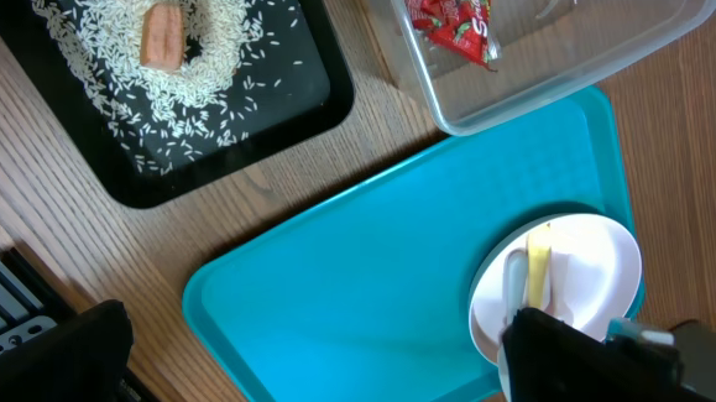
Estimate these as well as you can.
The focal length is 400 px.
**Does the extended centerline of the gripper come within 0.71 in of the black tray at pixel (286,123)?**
No.

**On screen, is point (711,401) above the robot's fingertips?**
No.

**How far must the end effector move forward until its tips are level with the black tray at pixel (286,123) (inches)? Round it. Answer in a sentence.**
The forward offset of the black tray at pixel (286,123) from the gripper's fingertips along the approach axis is 9 in.

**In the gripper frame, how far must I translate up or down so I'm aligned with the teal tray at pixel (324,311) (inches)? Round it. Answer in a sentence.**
The TCP, moving up or down in the gripper frame to center on the teal tray at pixel (324,311), needs to go 8 in down.

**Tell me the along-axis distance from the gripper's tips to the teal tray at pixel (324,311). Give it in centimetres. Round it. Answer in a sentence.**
Along where the gripper points, the separation between its tips and the teal tray at pixel (324,311) is 22 cm.

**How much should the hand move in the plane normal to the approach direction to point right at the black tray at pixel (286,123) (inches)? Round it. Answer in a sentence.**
The in-plane displacement from the gripper axis to the black tray at pixel (286,123) amounts to 1 in to the left and 1 in down.

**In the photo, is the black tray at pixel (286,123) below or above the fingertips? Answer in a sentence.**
In the photo, the black tray at pixel (286,123) is above the fingertips.

